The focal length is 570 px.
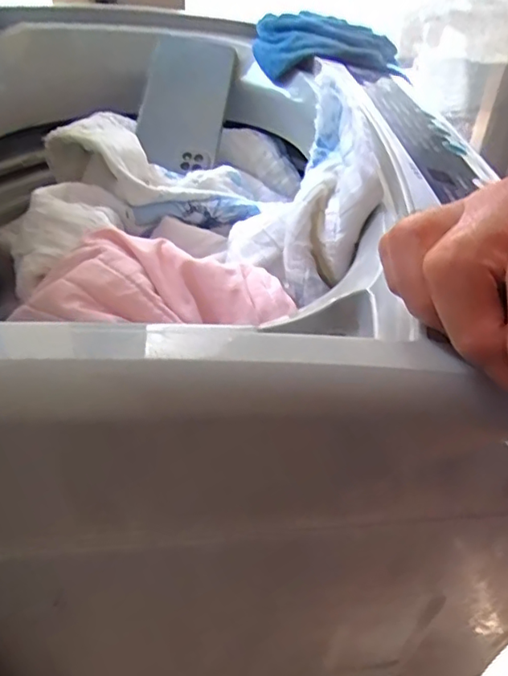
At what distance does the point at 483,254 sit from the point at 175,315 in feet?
0.697

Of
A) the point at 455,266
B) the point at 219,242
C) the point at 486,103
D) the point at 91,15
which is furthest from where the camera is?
the point at 486,103

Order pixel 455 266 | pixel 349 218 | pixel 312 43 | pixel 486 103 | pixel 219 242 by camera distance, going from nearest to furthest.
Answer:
pixel 455 266, pixel 349 218, pixel 219 242, pixel 312 43, pixel 486 103

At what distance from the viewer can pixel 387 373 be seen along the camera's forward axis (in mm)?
213

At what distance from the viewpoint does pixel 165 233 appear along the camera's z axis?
477mm

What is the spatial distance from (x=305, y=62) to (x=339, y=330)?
33.4cm

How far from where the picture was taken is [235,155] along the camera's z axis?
22.21 inches

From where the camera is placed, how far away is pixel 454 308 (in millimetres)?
203

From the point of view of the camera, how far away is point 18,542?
9.38 inches

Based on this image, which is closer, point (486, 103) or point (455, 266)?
point (455, 266)

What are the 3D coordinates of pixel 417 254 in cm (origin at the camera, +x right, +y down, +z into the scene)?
(6.2, -3.2, 21.5)

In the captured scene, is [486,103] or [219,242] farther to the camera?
[486,103]

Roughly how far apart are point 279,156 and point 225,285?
24.3cm

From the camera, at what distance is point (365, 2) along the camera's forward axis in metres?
1.162

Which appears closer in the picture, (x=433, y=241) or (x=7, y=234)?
(x=433, y=241)

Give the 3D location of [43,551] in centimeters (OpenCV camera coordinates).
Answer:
(-9.0, 9.2, 24.2)

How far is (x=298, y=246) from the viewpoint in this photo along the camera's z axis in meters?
0.374

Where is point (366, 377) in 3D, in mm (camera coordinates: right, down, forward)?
(42, 15, 213)

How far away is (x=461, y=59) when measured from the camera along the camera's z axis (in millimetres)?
1370

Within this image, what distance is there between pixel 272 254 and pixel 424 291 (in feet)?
0.742

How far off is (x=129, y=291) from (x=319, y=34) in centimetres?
33.2

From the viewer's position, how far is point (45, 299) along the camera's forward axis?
354 millimetres

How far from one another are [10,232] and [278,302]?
325 millimetres
